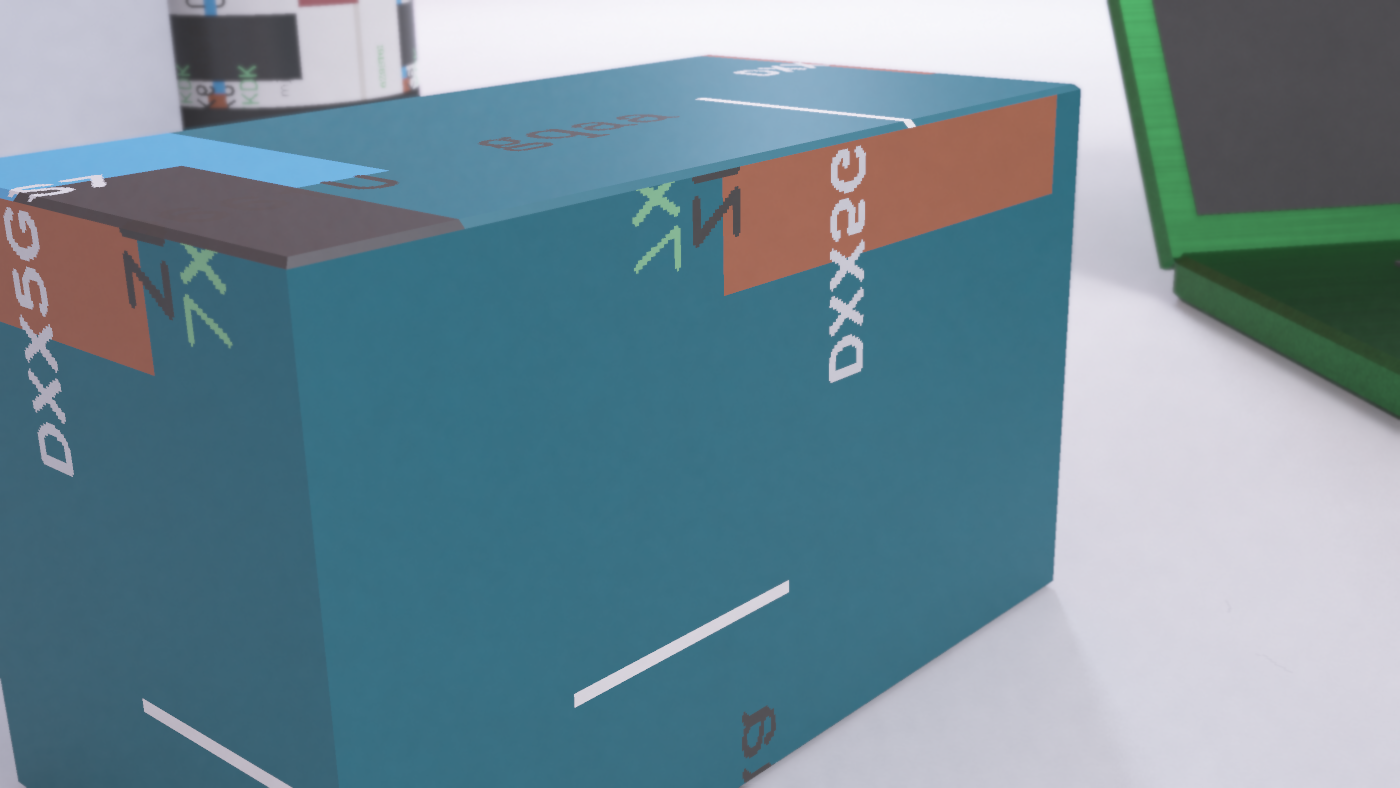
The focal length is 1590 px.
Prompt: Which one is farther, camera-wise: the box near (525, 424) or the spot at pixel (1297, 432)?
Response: spot at pixel (1297, 432)

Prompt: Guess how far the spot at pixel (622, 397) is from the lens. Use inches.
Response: 6.5

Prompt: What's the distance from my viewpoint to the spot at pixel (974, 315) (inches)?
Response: 8.5

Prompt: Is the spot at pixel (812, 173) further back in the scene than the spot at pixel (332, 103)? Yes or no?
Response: no

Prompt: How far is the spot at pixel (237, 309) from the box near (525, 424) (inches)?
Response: 1.2

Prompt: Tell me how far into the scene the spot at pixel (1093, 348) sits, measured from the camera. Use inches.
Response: 14.6

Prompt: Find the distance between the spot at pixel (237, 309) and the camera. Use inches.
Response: 5.4

